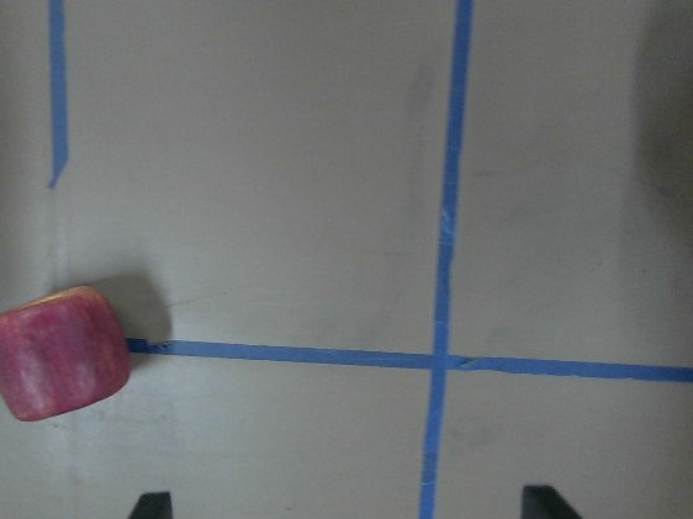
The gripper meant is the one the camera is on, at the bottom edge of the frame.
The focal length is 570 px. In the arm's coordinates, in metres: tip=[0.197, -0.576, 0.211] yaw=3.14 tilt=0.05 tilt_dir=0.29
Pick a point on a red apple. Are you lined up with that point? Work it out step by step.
Red apple: at (58, 351)
Going straight down, the gripper lands at: (335, 350)
Error right in the picture ≈ -0.153 m
Error up in the picture ≈ 0.015 m
Picture right, in the arm's axes = (cos(yaw), sin(yaw)) = (cos(3.14), sin(3.14)) = (-1.000, 0.002)
Picture up, in the arm's axes = (-sin(yaw), cos(yaw)) = (-0.002, -1.000)
Move = error right * picture right + error up * picture up = -0.153 * (-1.000, 0.002) + 0.015 * (-0.002, -1.000) = (0.153, -0.015) m
Target = tip + move = (0.197, -0.576) + (0.153, -0.015) = (0.350, -0.591) m
Distance to move = sqrt(0.153^2 + (-0.015)^2) = 0.154 m
Lined up (within 0.02 m)? 0.154 >= 0.02, so no
